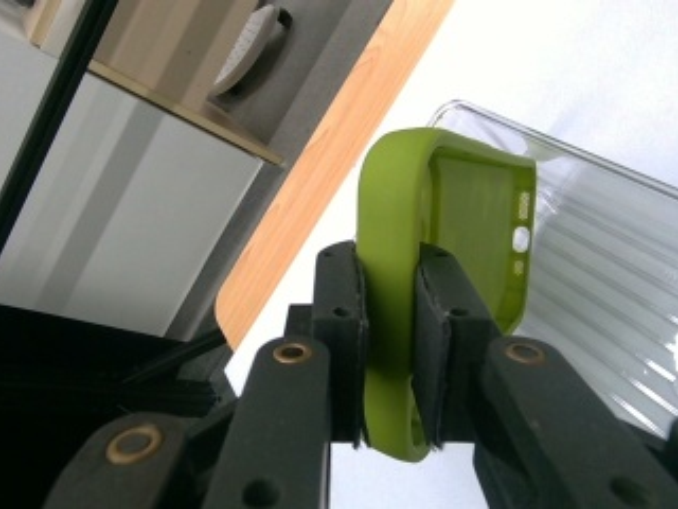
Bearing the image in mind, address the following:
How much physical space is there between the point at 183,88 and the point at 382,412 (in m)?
1.327

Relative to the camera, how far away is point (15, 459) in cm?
104.4

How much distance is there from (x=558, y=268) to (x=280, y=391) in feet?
0.668

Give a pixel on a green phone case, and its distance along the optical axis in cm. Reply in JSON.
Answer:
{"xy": [473, 223], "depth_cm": 17.0}

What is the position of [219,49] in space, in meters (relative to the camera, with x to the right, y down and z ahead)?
(-0.329, -0.562, 1.255)

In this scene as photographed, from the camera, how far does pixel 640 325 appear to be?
0.653 ft

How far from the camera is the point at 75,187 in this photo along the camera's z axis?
3.935 ft

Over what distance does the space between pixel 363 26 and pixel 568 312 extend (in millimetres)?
1431

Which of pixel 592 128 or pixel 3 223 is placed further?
pixel 3 223

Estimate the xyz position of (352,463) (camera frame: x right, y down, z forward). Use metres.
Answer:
(0.008, 0.127, 0.280)

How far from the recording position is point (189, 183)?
136.5cm

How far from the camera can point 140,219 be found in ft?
4.390

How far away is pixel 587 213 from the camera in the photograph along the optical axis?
0.743ft

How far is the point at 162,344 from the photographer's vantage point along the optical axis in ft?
4.314

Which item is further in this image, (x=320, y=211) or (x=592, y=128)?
(x=320, y=211)

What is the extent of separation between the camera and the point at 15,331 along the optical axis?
1.049 metres

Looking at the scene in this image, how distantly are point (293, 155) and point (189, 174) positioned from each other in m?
0.337

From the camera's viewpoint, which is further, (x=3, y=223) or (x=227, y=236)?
(x=227, y=236)
